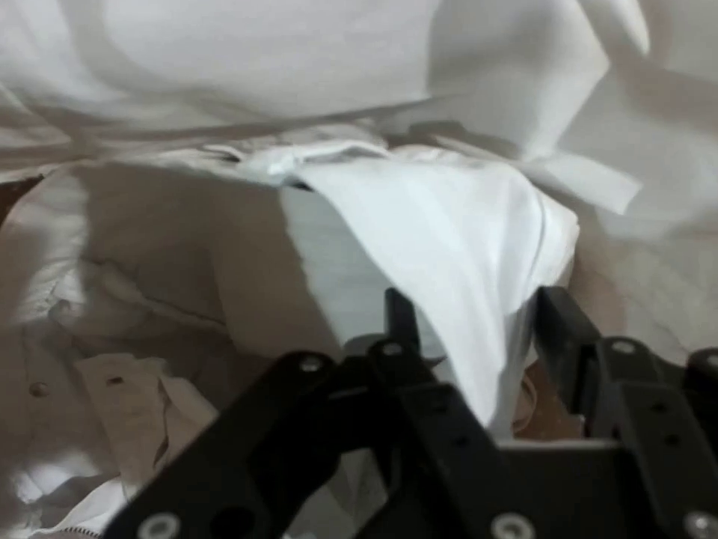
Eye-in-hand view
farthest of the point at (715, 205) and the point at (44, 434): the point at (44, 434)
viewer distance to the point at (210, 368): 11.9 in
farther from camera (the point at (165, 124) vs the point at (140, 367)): the point at (140, 367)
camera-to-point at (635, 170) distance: 6.7 in
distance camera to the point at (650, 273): 7.4 in
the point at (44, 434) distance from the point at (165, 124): 9.3 in
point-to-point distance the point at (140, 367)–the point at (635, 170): 9.8 in
